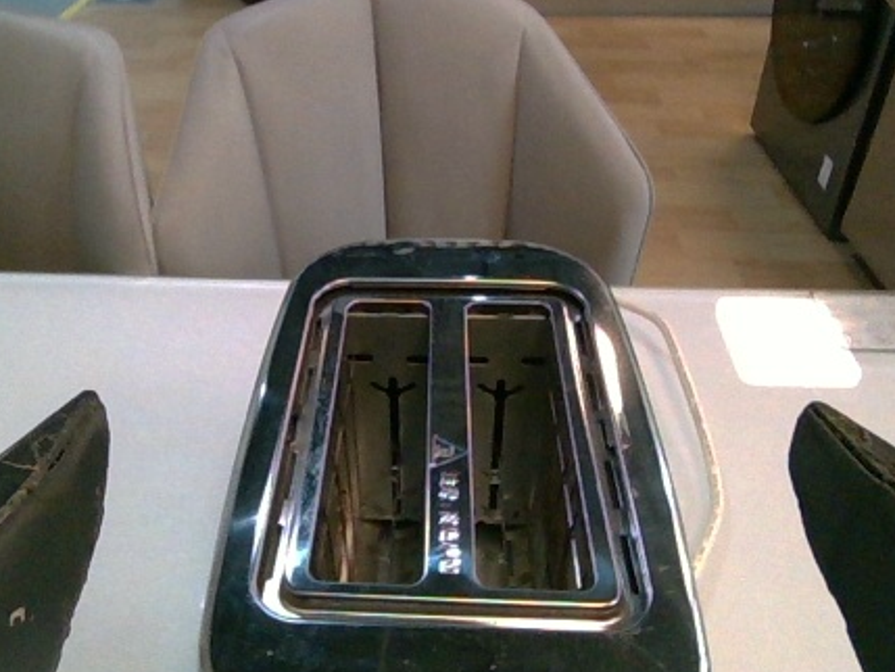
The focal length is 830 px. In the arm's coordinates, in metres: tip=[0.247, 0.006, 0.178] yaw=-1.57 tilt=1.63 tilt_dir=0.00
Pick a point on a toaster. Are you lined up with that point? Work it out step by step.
Toaster: at (443, 650)
Going straight down, the gripper lands: below the picture
Offset right in the picture ≈ 0.005 m
Offset up in the picture ≈ 0.077 m
Picture right, in the arm's axes = (cos(yaw), sin(yaw)) = (cos(-1.57), sin(-1.57)) = (0.001, -1.000)
Picture up, in the arm's axes = (-sin(yaw), cos(yaw)) = (1.000, 0.001)
Move = offset right × picture right + offset up × picture up = 0.005 × (0.001, -1.000) + 0.077 × (1.000, 0.001) = (0.077, -0.005) m
Target = tip + move = (0.247, 0.006) + (0.077, -0.005) = (0.324, 0.001) m
Distance to move = √(0.077² + (-0.005)²) = 0.077 m
Lined up (within 0.02 m)? 0.077 ≥ 0.02, so no
